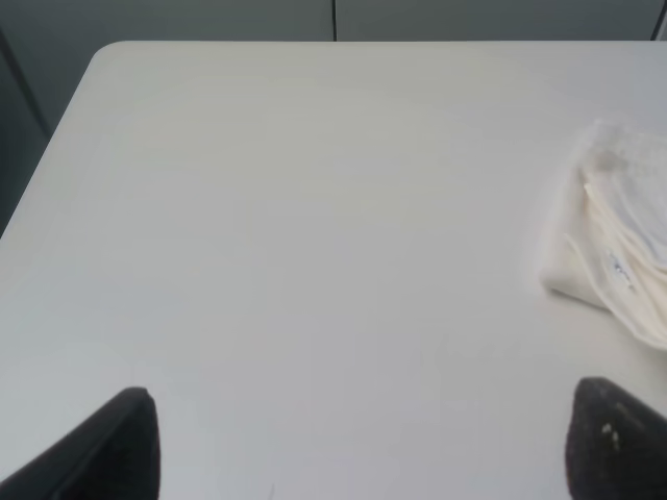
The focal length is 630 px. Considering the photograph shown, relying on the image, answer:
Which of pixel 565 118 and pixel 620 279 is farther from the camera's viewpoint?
pixel 565 118

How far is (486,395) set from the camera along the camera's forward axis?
0.405 m

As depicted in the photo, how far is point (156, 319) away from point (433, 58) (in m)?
0.389

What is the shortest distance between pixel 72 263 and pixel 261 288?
146 mm

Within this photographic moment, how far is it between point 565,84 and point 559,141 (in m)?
0.086

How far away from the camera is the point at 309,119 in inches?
23.21

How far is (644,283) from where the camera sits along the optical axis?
40.8 centimetres

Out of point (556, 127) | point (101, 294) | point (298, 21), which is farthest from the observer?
point (298, 21)

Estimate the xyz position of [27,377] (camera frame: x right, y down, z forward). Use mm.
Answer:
(-197, 85, 416)

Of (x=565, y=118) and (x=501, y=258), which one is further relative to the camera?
(x=565, y=118)

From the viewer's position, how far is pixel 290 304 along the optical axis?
452 millimetres

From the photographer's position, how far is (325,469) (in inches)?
14.64

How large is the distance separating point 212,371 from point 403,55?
1.304 feet

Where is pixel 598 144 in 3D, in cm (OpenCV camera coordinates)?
(22.6, -8.7, 54.2)

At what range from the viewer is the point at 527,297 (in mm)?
454

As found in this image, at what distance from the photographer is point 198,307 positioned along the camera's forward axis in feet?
1.483

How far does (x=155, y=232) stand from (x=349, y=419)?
0.218 meters

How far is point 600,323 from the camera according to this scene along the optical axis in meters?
0.438

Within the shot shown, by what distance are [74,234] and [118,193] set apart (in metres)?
0.053

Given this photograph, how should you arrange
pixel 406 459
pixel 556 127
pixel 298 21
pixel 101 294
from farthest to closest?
1. pixel 298 21
2. pixel 556 127
3. pixel 101 294
4. pixel 406 459

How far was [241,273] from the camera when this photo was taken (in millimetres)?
473

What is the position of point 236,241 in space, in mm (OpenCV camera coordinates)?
(-75, -4, 494)
